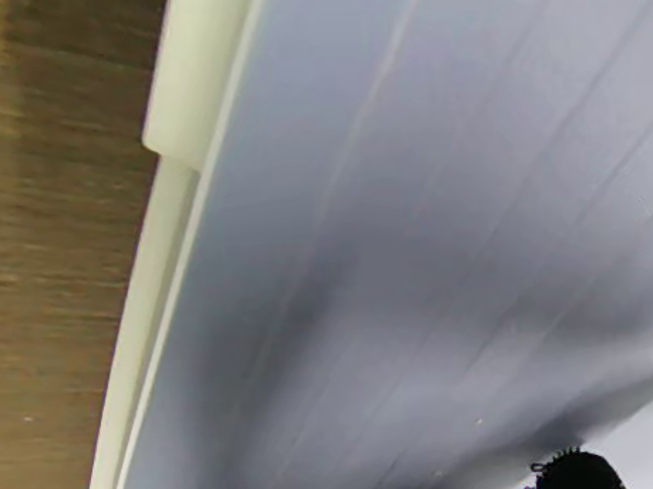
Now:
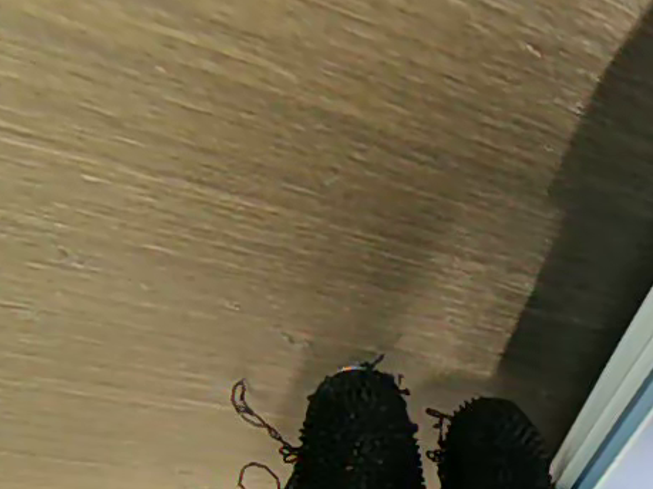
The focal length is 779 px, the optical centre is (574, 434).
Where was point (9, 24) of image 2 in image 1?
out of view
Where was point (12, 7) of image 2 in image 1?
out of view
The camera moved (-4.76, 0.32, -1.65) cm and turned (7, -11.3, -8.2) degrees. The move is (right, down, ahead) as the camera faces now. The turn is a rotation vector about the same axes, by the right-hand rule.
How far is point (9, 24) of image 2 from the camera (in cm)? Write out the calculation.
Match in image 1: out of view, so can't triangulate
Estimated depth ≈ 8.0 cm
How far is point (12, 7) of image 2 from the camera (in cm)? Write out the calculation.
Match in image 1: out of view, so can't triangulate
Estimated depth ≈ 7.9 cm
